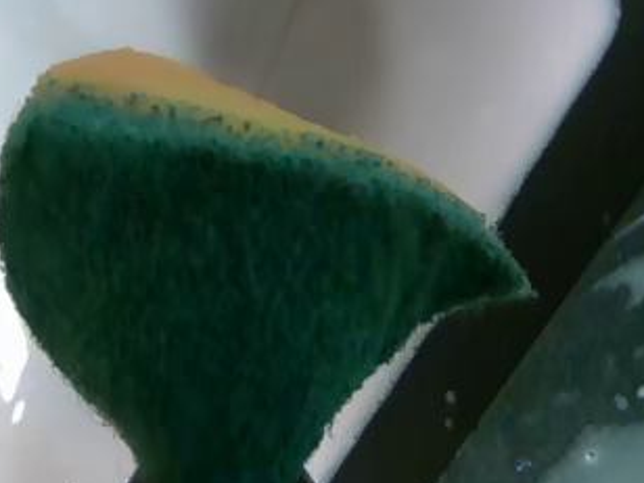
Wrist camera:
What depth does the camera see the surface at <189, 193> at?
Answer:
approximately 6.4 centimeters
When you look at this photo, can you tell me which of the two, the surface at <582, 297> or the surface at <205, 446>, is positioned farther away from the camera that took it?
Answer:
the surface at <582, 297>
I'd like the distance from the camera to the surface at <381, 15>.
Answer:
approximately 19.2 centimeters
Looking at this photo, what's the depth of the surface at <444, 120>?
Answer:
approximately 20.5 centimeters
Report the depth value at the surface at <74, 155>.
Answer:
approximately 6.4 centimeters
